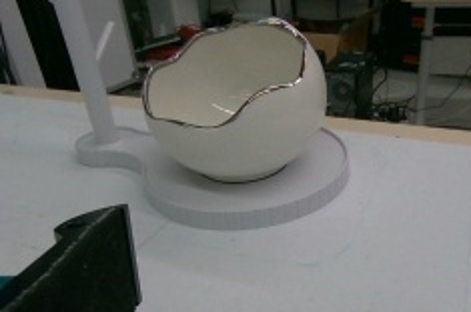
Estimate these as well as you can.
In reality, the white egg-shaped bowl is twelve centimetres wide.
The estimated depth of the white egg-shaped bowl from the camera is thirty-six centimetres.
